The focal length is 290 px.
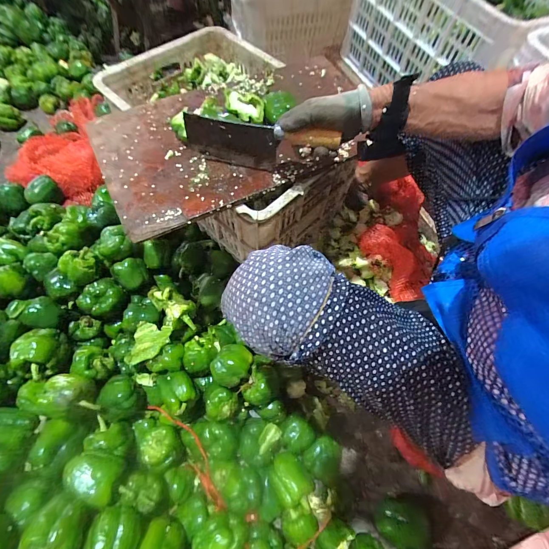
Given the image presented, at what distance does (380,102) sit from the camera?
1.289 ft

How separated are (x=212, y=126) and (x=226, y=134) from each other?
2.4 centimetres

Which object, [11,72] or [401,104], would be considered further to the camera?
[11,72]

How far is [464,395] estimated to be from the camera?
291 mm

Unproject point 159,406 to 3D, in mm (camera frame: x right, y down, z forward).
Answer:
(-221, 254, 558)

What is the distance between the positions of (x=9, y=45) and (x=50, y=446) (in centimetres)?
172.3

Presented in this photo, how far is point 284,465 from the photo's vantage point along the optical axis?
522 millimetres

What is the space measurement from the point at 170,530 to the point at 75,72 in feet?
5.361

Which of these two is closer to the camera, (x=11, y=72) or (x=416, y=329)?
(x=416, y=329)

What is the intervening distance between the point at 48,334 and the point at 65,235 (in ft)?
0.727

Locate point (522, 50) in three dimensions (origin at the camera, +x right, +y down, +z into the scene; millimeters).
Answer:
(436, -393, 510)

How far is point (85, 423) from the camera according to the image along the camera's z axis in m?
0.507

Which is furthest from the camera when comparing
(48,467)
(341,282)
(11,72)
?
(11,72)

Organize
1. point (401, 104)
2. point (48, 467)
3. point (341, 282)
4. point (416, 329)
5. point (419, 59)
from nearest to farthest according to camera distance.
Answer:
point (341, 282), point (416, 329), point (401, 104), point (48, 467), point (419, 59)

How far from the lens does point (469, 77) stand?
357 millimetres

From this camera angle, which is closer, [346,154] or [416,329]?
[416,329]

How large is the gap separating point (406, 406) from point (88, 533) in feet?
1.525

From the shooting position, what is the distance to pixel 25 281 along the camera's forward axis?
1.998 feet

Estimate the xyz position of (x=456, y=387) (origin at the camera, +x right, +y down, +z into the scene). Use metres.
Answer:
(0.184, 0.114, 0.294)

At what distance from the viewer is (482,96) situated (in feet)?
1.163

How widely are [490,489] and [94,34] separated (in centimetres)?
199.7

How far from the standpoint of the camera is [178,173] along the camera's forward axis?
497mm

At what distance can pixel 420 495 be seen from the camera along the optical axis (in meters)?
0.580
